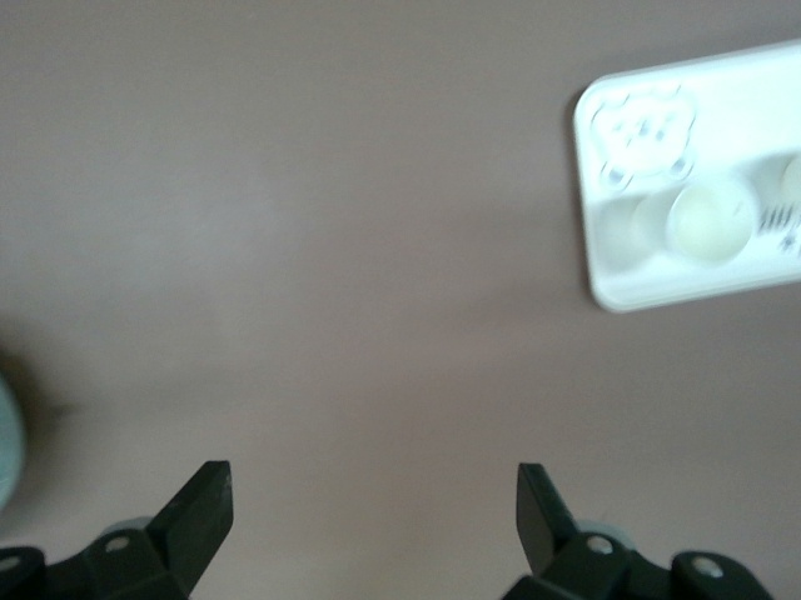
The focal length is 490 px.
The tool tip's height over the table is 13 inches.
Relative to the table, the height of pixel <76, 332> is 0 inches.
